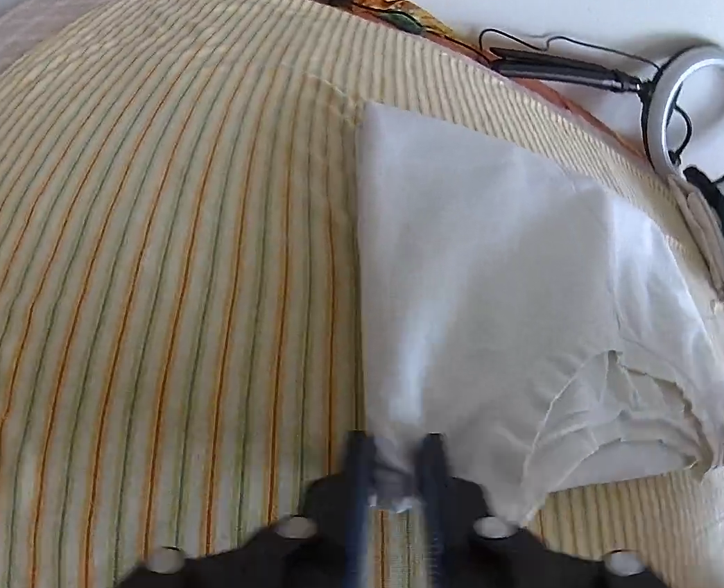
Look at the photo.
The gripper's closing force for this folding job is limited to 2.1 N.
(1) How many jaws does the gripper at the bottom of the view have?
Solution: Two jaws
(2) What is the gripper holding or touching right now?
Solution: It has the edge of the white garment between its jaws.
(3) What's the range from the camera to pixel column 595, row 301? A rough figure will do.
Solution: 16 cm
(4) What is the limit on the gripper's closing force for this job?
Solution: The closing force is limited to 2.1 N.
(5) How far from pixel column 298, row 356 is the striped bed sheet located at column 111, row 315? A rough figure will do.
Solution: 7 cm
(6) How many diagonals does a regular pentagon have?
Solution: A regular pentagon has five diagonals.
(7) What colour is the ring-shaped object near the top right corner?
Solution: The ring-shaped object is silver-grey.
